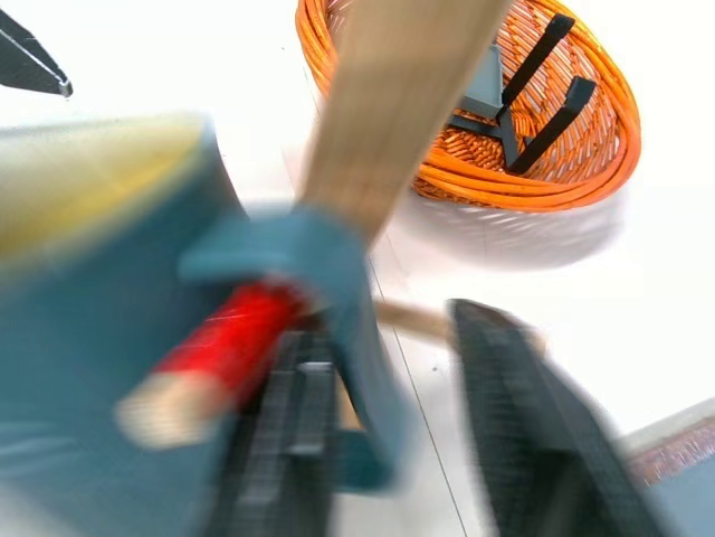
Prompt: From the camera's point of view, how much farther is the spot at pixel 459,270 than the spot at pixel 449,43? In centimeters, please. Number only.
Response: 19.3

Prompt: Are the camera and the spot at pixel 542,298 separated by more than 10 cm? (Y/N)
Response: Y

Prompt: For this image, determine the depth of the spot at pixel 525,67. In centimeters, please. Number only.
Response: 30.6

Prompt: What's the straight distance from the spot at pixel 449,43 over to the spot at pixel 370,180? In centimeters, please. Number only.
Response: 3.9

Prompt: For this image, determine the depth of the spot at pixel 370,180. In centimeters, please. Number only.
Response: 11.4

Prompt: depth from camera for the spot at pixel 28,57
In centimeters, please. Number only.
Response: 13.4

